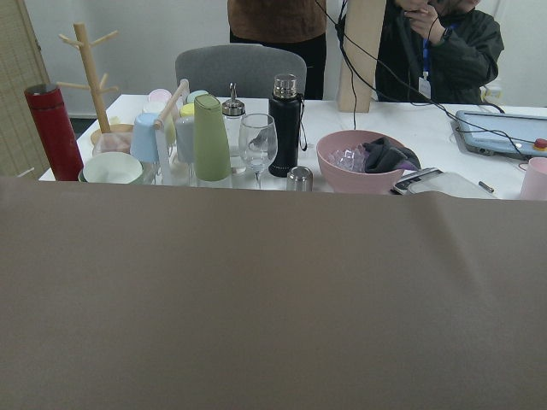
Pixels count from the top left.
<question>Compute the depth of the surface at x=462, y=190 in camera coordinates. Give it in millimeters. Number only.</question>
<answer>841</answer>
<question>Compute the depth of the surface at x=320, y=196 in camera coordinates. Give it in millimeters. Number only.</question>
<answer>697</answer>
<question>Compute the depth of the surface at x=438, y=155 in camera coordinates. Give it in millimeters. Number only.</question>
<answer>1033</answer>
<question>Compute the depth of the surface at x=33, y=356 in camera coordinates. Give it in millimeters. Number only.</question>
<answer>445</answer>
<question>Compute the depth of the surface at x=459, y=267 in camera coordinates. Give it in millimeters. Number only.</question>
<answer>564</answer>
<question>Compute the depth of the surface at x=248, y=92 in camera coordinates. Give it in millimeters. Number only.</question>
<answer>1371</answer>
